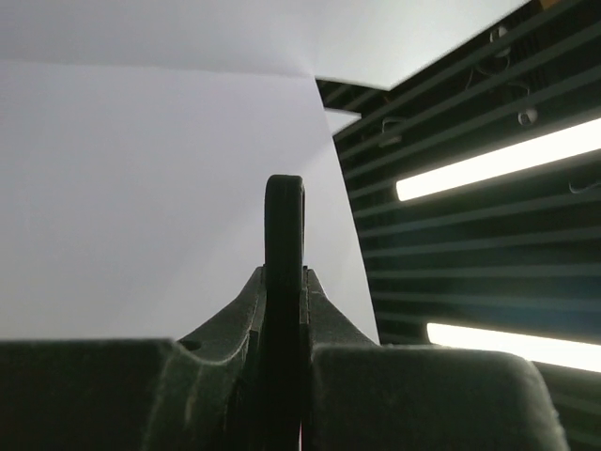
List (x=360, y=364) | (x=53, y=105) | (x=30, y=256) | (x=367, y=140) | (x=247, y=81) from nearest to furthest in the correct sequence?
(x=360, y=364)
(x=30, y=256)
(x=53, y=105)
(x=247, y=81)
(x=367, y=140)

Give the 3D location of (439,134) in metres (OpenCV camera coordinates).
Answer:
(0.786, -0.550, 2.117)

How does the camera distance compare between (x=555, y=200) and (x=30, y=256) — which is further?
(x=555, y=200)

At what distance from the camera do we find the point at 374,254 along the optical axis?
9.381 feet

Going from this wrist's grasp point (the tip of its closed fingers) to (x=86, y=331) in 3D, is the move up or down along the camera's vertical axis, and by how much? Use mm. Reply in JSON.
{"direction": "down", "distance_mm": 166}

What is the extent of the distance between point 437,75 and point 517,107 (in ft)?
1.694

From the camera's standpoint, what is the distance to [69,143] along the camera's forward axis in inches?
27.40

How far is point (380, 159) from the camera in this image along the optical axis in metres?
2.579

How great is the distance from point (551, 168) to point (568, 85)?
35.0 centimetres

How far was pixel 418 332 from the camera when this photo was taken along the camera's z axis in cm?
259.0

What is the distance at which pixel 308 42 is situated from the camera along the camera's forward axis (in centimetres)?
81.8

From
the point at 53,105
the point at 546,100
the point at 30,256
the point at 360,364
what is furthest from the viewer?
the point at 546,100

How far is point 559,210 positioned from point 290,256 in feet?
6.518

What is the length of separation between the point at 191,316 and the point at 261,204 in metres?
0.297

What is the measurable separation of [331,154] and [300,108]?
0.145 m

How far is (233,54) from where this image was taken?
0.800m

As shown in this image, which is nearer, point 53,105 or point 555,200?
point 53,105

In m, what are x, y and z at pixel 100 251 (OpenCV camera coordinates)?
(-0.386, 0.041, 0.695)

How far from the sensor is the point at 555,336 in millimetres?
1780

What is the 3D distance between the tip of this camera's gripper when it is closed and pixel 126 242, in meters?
0.665

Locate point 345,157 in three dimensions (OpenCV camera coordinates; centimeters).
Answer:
(33.1, -57.1, 289.5)

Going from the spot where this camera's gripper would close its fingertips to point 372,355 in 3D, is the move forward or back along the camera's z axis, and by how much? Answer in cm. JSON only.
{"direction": "back", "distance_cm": 11.6}

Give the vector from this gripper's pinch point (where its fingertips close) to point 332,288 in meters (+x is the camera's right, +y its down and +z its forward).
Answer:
(0.082, 0.130, 0.784)

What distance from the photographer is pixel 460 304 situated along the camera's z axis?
2.248 metres

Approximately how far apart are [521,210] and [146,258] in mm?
1788

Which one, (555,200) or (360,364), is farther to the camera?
(555,200)

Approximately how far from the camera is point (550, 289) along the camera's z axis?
1.774m
